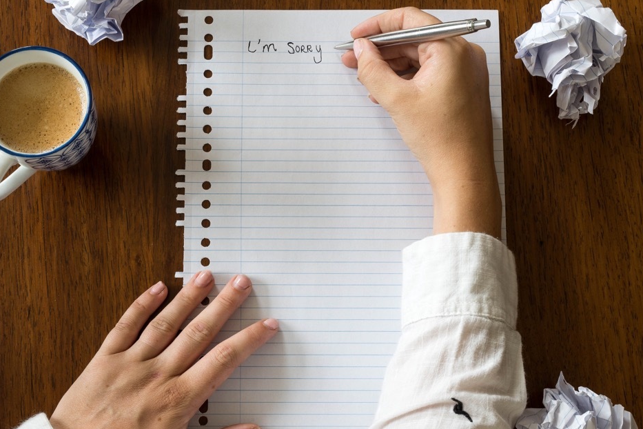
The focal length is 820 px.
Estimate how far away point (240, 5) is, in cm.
56.8
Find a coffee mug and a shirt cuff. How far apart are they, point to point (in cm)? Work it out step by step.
Coffee mug: at (19, 157), depth ≈ 49.2 cm
Shirt cuff: at (459, 278), depth ≈ 49.9 cm
Difference in the image plane ≈ 27.6 cm
Depth difference = 49.9 - 49.2 = 0.7 cm
Straight-line distance = √(difference in the image plane² + depth difference²) = √(27.6² + 0.7²) = 27.6 cm
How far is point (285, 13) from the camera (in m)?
0.567
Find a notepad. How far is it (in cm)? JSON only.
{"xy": [300, 215], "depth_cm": 55.0}
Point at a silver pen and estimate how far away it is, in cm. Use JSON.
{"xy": [423, 34], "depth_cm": 52.6}
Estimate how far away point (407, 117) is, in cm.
52.9
